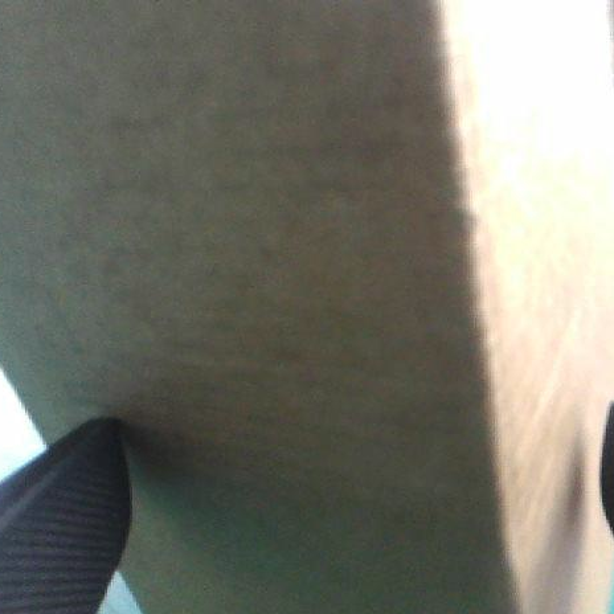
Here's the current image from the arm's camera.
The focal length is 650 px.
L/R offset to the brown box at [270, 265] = 13 millimeters left
